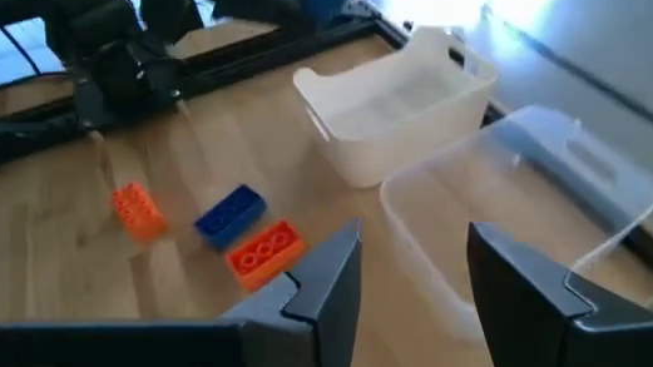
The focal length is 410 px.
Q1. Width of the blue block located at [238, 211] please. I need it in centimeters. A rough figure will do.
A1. 4 centimeters

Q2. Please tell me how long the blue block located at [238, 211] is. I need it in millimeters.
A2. 62 millimeters

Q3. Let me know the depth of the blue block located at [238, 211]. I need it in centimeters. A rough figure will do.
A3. 40 centimeters

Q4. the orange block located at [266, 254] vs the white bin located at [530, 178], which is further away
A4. The white bin

